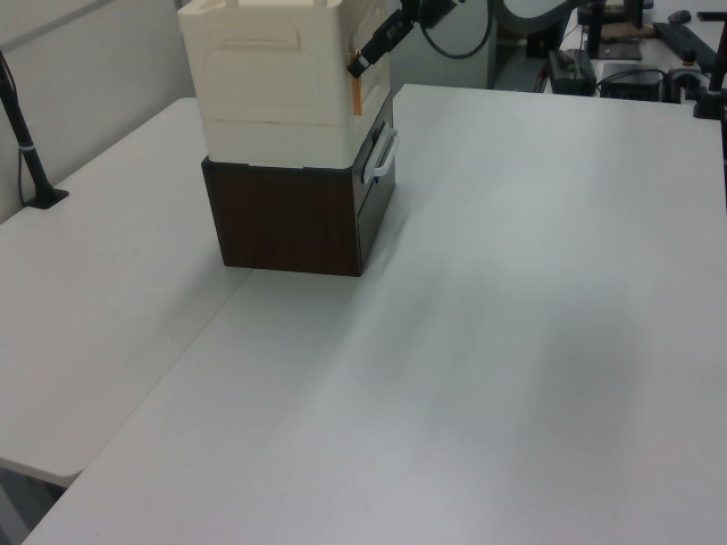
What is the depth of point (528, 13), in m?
0.810
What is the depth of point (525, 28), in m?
0.836
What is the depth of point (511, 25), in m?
0.838
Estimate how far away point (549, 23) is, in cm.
82.2
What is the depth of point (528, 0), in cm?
80.0
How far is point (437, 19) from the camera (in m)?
0.959
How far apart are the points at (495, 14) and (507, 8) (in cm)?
2.9
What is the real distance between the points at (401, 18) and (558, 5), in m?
0.233
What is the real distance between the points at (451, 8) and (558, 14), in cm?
18.6
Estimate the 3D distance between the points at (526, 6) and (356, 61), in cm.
28.8
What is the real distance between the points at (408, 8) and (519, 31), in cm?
17.6
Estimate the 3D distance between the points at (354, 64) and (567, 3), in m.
0.327
